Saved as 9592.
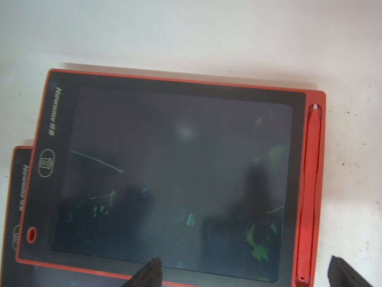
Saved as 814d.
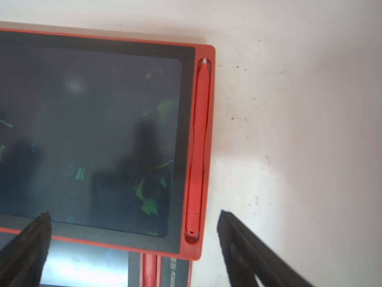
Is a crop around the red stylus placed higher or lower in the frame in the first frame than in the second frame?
Lower.
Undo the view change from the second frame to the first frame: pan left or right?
Right.
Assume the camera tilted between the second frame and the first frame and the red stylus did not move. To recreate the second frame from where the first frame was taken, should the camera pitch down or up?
Down.
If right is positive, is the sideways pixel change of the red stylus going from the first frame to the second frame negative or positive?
Negative.
